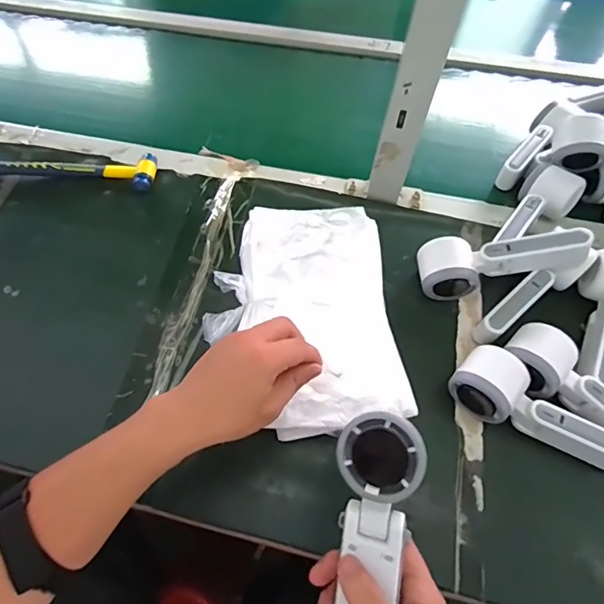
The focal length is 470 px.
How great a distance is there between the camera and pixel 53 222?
0.58 m

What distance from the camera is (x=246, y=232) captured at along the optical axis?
52.7 centimetres

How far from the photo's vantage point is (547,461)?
532 millimetres

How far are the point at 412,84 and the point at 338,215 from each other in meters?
0.15

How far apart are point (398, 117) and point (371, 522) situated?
15.24 inches

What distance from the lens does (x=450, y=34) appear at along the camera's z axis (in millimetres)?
421

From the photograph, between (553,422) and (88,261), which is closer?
(553,422)

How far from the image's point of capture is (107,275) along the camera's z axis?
59.9 centimetres

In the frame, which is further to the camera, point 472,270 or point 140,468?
point 472,270

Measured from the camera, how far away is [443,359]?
0.54 m

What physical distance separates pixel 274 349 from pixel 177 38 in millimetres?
759

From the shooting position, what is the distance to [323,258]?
51.5cm

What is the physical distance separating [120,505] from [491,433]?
398 mm

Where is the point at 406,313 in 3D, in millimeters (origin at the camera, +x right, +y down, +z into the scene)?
(116, 10, 553)

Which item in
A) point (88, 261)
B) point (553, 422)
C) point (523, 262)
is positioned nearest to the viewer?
point (553, 422)

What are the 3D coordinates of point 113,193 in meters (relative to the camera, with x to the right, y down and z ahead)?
(-0.259, -0.151, 0.615)

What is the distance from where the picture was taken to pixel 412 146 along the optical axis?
53.3 cm

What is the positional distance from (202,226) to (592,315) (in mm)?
462

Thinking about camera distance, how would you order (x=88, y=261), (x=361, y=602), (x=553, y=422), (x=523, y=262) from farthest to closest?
(x=88, y=261) > (x=523, y=262) > (x=553, y=422) > (x=361, y=602)

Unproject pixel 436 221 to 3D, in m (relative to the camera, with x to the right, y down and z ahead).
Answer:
(0.167, -0.106, 0.613)

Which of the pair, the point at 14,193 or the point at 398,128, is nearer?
the point at 398,128

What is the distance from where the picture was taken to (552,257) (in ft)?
1.71

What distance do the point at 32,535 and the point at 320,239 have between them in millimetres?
366
